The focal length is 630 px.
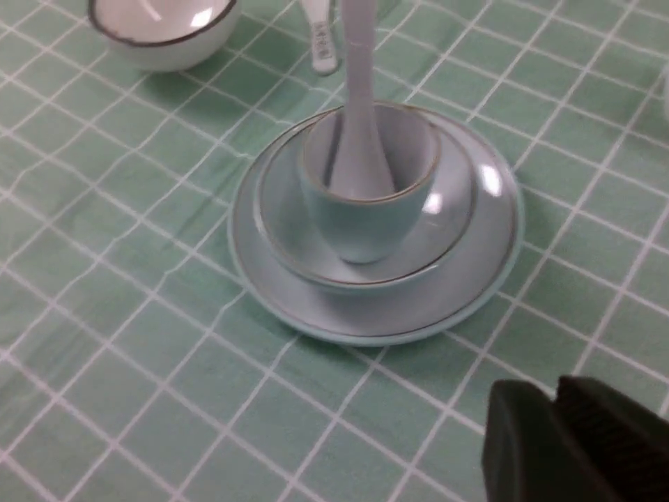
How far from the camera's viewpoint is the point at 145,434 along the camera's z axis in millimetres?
351

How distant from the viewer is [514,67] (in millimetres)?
488

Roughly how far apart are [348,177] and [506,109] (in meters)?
0.170

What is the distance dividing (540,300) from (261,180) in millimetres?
186

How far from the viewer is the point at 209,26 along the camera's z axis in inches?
17.47

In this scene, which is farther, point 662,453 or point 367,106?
point 367,106

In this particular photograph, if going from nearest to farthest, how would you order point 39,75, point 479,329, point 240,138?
1. point 479,329
2. point 240,138
3. point 39,75

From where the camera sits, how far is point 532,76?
482 mm

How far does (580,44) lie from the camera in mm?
496

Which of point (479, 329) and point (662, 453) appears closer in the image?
point (662, 453)

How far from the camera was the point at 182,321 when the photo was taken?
0.389 meters

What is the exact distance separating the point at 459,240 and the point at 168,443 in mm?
197

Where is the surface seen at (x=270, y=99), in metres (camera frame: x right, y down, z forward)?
(-0.049, -0.116, 0.486)

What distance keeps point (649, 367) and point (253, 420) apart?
22.5 centimetres

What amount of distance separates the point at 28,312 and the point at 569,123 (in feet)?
1.271

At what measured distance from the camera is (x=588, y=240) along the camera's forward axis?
0.406 m

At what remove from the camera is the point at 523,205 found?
0.401 metres

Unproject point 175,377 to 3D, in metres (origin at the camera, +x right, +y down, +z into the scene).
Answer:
(-0.093, 0.075, 0.369)

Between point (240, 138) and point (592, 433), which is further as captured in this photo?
point (240, 138)

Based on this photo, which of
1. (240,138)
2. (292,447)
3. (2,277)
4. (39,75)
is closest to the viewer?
(292,447)

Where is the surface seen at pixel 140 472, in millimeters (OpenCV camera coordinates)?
(-105, 120, 340)

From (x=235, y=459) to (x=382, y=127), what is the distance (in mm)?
200

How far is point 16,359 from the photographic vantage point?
38.0 centimetres
